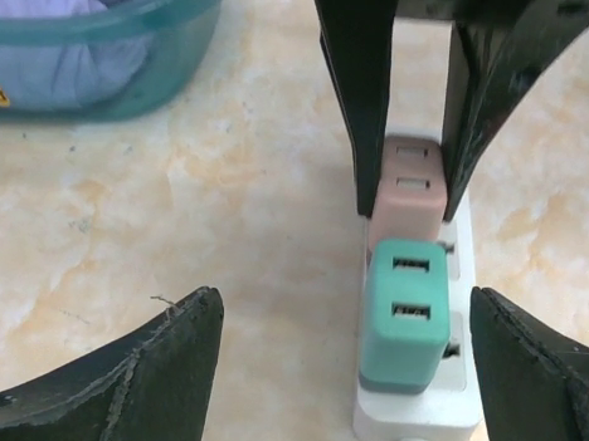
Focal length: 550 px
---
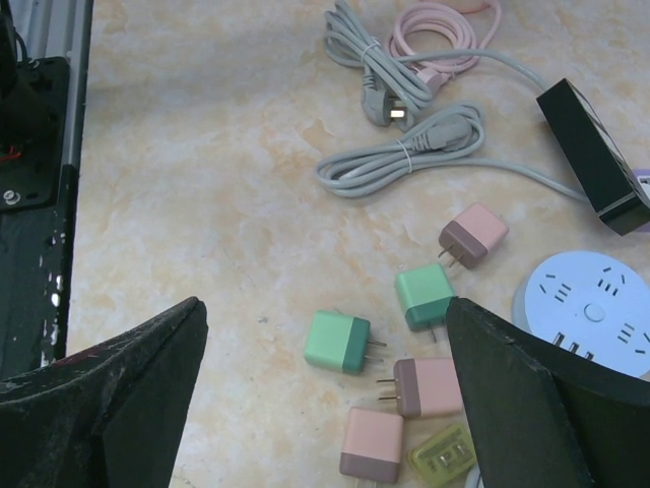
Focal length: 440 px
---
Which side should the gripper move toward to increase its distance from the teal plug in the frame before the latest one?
left

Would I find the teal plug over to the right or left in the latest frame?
right

